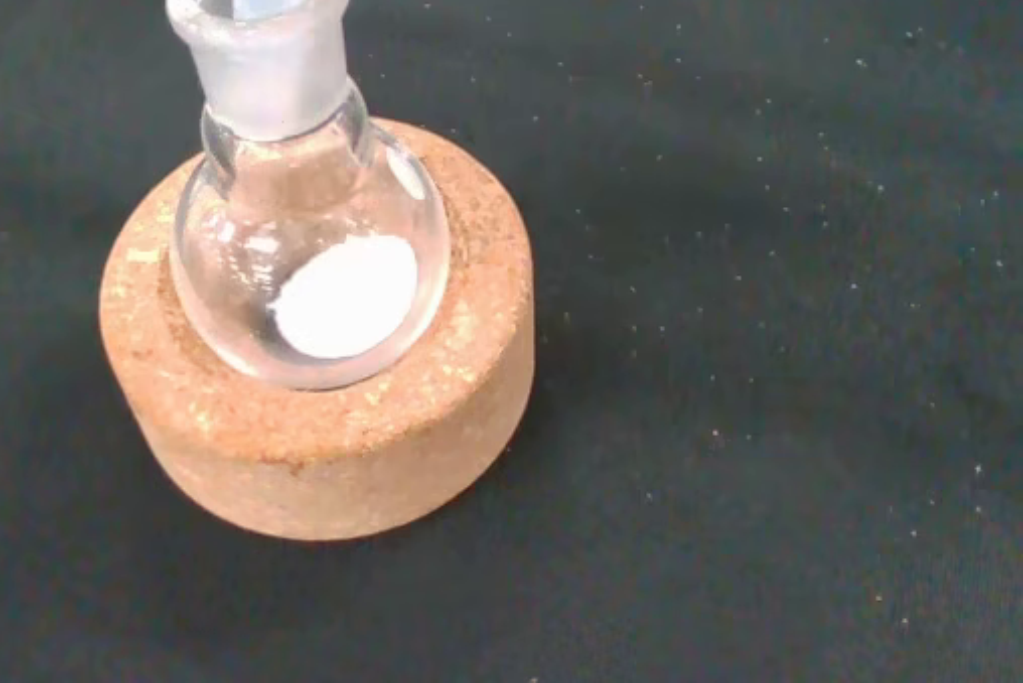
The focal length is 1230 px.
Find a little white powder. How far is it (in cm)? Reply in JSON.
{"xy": [349, 299], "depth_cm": 19.4}
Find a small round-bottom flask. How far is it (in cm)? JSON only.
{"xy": [309, 254], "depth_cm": 19.2}
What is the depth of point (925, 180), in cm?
26.1
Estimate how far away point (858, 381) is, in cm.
23.0
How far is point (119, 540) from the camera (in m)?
0.222
